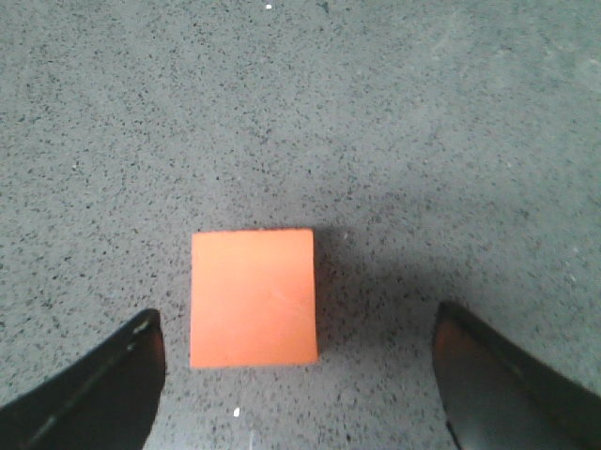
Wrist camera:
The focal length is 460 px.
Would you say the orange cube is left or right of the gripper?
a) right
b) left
b
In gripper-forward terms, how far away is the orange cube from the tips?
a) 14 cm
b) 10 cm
b
